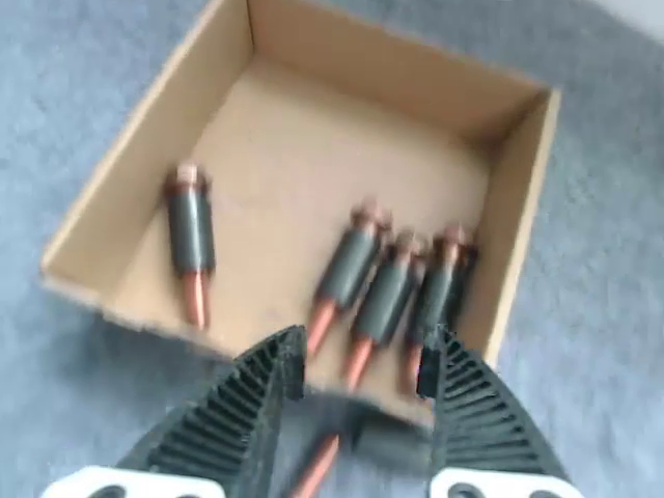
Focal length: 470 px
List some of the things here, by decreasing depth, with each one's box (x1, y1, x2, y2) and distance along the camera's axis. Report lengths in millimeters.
1. cardboard box: [43, 0, 559, 363]; 237 mm
2. black and copper cylinder: [307, 199, 391, 356]; 202 mm
3. black and copper cylinder: [165, 162, 216, 331]; 200 mm
4. black and copper cylinder: [404, 223, 470, 393]; 195 mm
5. black and copper cylinder: [344, 229, 426, 391]; 190 mm

